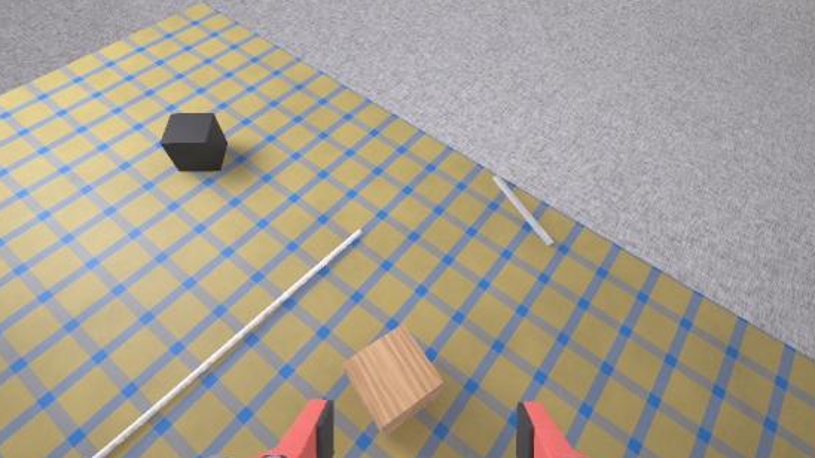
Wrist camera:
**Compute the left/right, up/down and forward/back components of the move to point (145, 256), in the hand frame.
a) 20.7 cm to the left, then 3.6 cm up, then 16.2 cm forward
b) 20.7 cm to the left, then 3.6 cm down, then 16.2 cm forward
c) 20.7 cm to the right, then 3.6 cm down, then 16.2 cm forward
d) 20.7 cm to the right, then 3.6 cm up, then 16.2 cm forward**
a)

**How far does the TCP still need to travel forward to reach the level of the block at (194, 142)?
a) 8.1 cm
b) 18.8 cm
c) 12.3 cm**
b)

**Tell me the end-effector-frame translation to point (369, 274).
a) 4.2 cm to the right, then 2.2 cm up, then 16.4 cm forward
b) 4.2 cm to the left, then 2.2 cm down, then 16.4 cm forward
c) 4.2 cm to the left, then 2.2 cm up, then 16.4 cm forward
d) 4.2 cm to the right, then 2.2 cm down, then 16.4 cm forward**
c)

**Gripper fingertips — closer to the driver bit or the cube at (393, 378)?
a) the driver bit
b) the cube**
b)

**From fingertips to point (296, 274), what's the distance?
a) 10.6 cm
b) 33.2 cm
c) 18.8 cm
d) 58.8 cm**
c)

